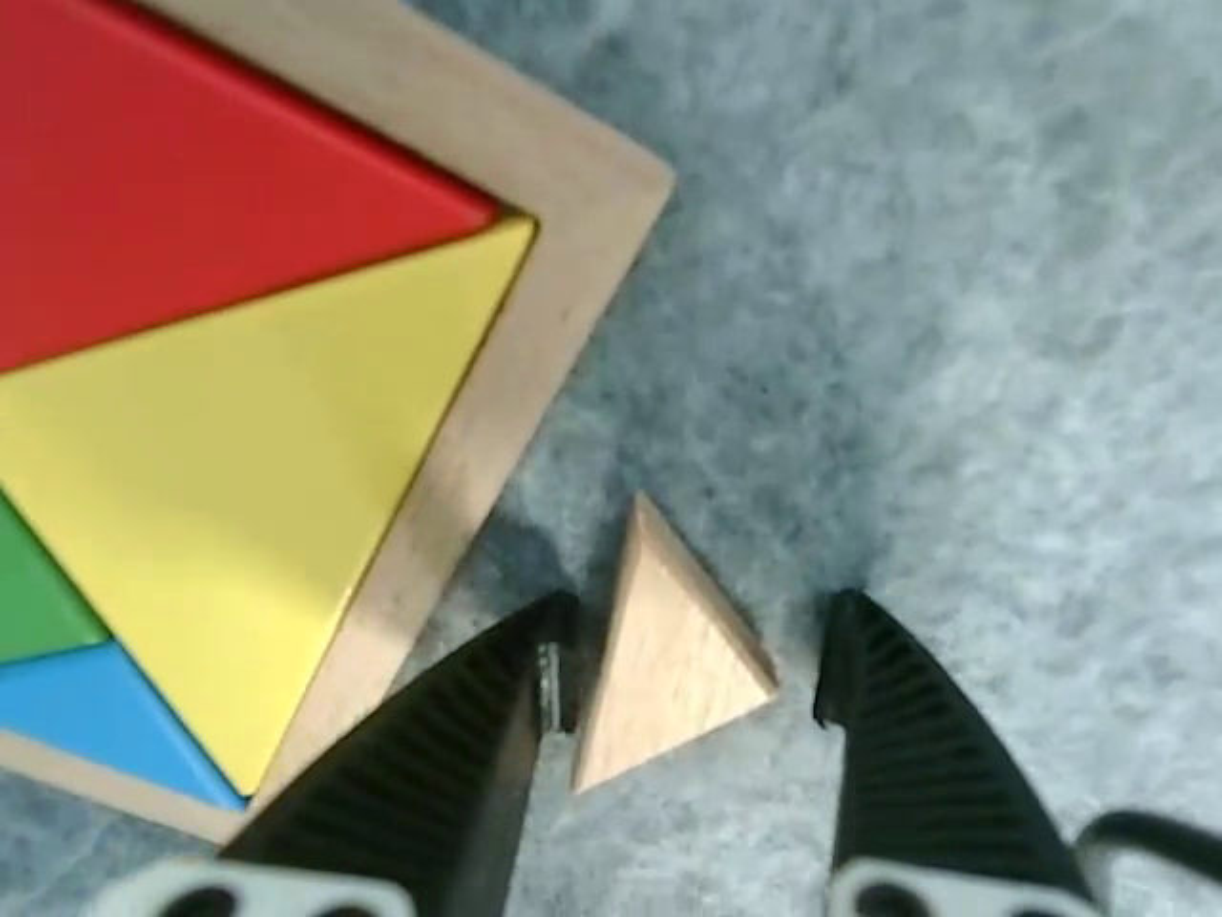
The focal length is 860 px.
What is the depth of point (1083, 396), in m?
0.100
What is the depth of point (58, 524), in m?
0.103
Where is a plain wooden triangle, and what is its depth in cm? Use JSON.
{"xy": [663, 656], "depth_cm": 11.3}
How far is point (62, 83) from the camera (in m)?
0.078
